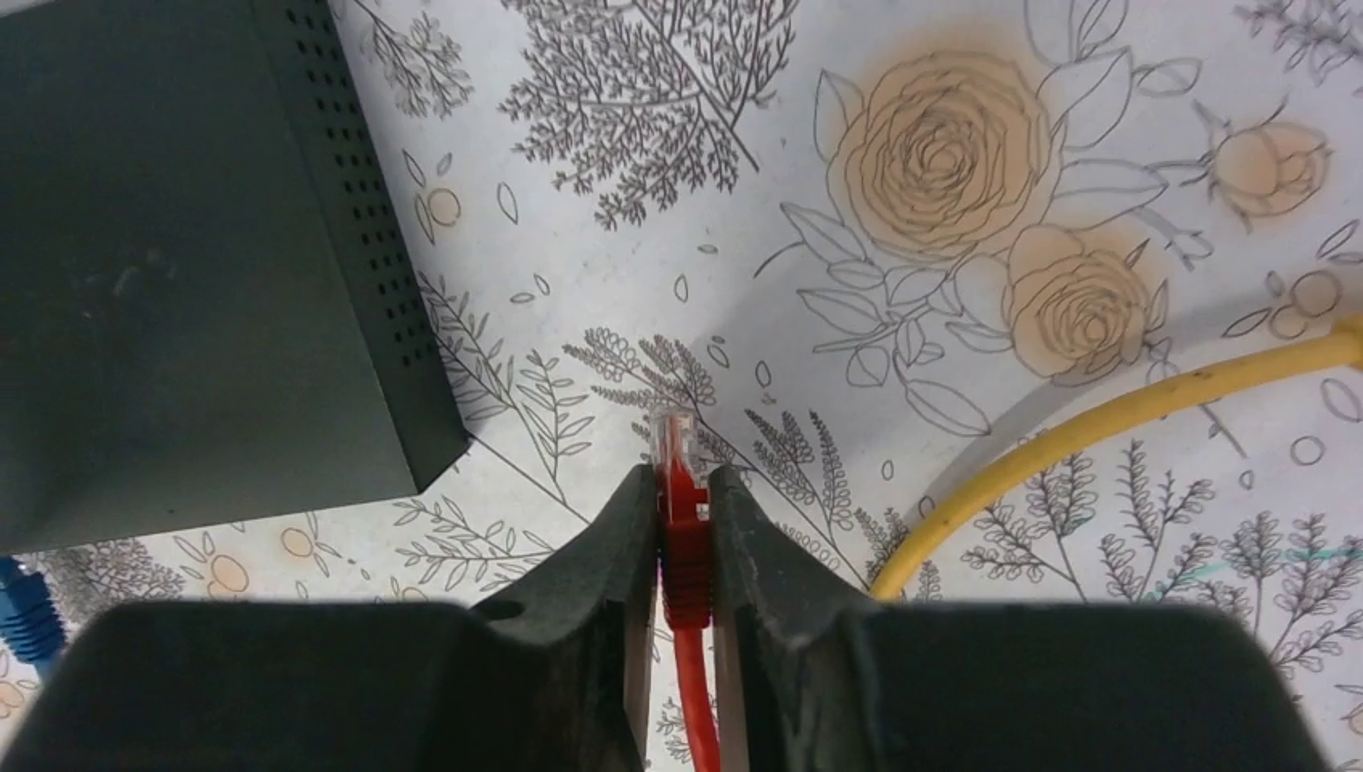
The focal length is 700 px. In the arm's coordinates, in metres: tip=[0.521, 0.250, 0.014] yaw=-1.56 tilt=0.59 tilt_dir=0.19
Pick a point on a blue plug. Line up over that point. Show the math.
Blue plug: pixel (40, 620)
Where the gripper would land: (688, 465)
Gap right in the picture: about -0.169 m
Gap up in the picture: about -0.047 m
Picture right, in the arm's axes = (cos(yaw), sin(yaw)) = (cos(-1.56), sin(-1.56)) = (0.011, -1.000)
Picture up, in the arm's axes = (-sin(yaw), cos(yaw)) = (1.000, 0.011)
Move = gap right * picture right + gap up * picture up = -0.169 * (0.011, -1.000) + (-0.047) * (1.000, 0.011) = (-0.049, 0.168) m
New position = tip + move = (0.521, 0.250) + (-0.049, 0.168) = (0.472, 0.418) m
Length of the move = sqrt((-0.049)^2 + 0.168^2) = 0.175 m
Already lined up (within 0.02 m)? 0.175 >= 0.02, so no
